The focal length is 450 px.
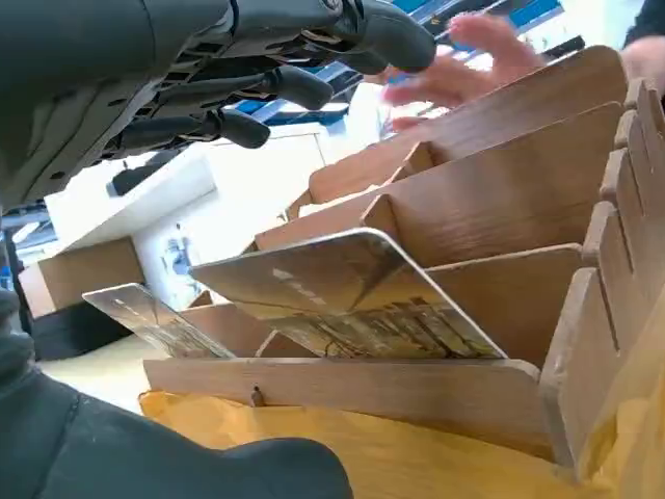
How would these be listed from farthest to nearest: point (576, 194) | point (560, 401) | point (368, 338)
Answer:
point (576, 194)
point (368, 338)
point (560, 401)

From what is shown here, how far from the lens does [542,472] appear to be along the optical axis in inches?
3.16

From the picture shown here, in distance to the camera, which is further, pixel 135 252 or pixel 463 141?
pixel 135 252

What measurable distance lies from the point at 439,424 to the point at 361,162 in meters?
0.20

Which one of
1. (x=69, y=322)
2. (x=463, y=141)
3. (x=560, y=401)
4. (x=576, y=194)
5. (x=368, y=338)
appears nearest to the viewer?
(x=560, y=401)

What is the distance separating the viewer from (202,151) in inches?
21.70

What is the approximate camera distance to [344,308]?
0.09 meters

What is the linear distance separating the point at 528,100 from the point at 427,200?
0.06 meters

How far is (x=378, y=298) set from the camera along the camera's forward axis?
8.2 centimetres

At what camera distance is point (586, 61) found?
178mm

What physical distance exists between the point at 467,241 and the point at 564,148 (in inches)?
2.02

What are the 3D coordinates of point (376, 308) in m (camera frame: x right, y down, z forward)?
(0.008, 0.011, 0.086)

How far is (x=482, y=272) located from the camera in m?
0.12

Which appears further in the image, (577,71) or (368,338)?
(577,71)

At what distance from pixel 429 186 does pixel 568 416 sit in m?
0.13

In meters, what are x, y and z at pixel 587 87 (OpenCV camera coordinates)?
(0.102, -0.065, 0.180)

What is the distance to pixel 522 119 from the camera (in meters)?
0.20

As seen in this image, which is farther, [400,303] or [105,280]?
[105,280]

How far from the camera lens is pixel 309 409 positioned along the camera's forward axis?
0.425 ft

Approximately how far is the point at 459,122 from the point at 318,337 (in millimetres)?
156

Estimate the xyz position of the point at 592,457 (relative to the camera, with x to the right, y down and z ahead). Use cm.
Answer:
(4.6, 3.7, 7.8)

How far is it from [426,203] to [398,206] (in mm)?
14

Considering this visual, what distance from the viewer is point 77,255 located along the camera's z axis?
98.8cm
